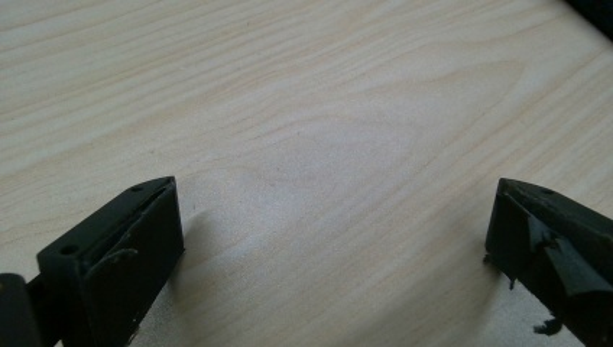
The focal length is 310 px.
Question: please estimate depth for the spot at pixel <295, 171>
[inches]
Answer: Approx. 4.3 inches

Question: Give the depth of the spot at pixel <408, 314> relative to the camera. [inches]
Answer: Approx. 3.5 inches

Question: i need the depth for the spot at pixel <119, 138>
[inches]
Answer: Approx. 4.5 inches

